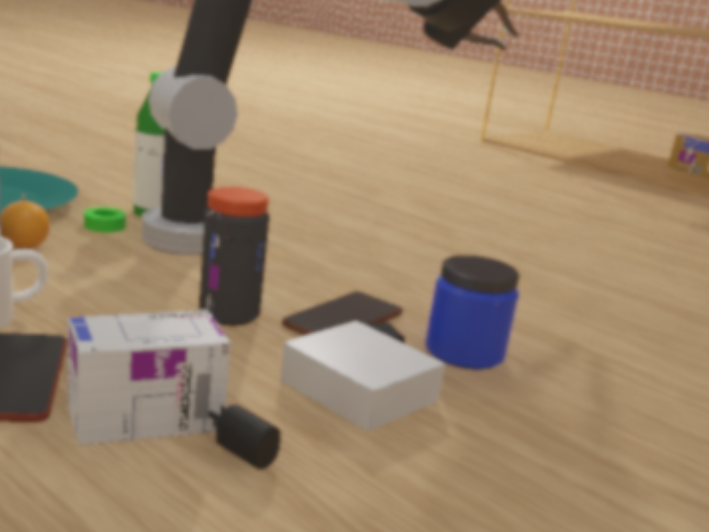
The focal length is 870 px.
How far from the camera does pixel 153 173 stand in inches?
46.48

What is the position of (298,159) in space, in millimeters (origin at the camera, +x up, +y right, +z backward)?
(203, -108, -1670)

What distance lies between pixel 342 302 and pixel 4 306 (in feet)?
1.19

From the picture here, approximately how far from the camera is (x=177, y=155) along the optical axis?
3.469 ft

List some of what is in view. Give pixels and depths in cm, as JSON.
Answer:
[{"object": "plug", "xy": [247, 435], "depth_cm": 63.5}, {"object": "jar", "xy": [233, 255], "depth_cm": 85.9}]

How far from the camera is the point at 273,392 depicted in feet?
2.52

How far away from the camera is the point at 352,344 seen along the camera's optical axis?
792 mm

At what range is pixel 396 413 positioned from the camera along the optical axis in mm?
747

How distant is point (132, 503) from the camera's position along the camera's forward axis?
22.97 inches

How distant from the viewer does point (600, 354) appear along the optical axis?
0.95 m

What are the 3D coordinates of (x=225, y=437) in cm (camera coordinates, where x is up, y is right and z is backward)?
(-13.1, -9.8, -65.0)

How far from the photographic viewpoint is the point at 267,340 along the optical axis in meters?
0.87
